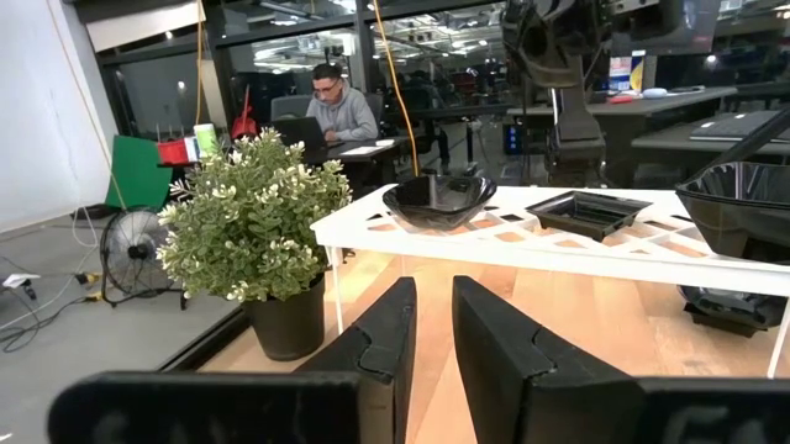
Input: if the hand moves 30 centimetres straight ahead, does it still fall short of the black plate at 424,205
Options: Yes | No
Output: No
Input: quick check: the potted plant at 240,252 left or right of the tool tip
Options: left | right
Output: left
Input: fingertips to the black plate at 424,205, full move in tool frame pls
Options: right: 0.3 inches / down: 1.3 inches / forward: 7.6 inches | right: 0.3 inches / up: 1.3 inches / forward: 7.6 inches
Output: right: 0.3 inches / down: 1.3 inches / forward: 7.6 inches
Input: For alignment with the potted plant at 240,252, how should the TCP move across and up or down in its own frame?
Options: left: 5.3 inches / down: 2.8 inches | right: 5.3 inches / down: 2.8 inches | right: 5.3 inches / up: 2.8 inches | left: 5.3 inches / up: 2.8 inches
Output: left: 5.3 inches / down: 2.8 inches
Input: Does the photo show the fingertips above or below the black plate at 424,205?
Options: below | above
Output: below
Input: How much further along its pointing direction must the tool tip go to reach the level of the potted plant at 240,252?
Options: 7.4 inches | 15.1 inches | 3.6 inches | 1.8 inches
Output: 7.4 inches
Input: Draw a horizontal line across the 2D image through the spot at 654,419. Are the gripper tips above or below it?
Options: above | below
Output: above
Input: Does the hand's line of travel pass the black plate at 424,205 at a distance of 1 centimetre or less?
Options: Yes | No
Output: No
